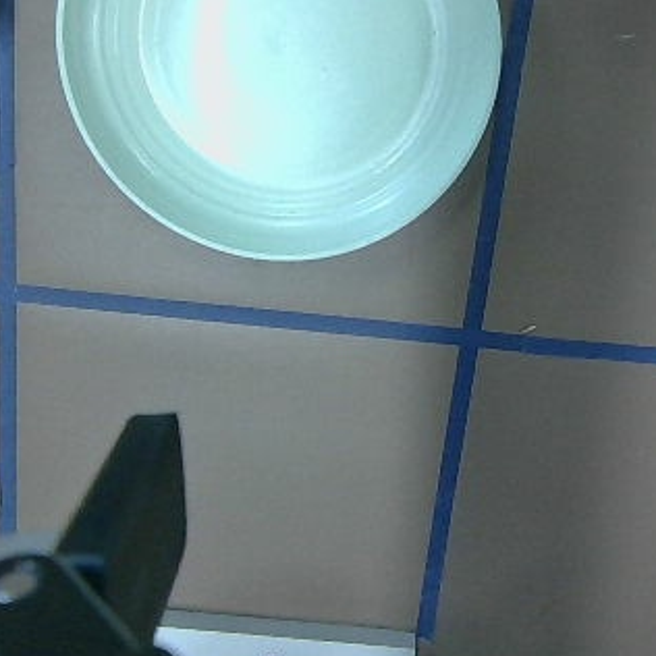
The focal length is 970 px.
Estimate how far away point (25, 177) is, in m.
0.47
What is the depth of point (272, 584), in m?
0.55
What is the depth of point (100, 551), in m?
0.11
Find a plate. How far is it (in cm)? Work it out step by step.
Pixel: (283, 25)
Edges: (57, 37), (499, 37)
Apparent size = 499 − 57 = 442 px
True size ≈ 19.6 cm
Distance = focal length × true size ÷ apparent size = 970 × 19.6 ÷ 442 = 43.0 cm
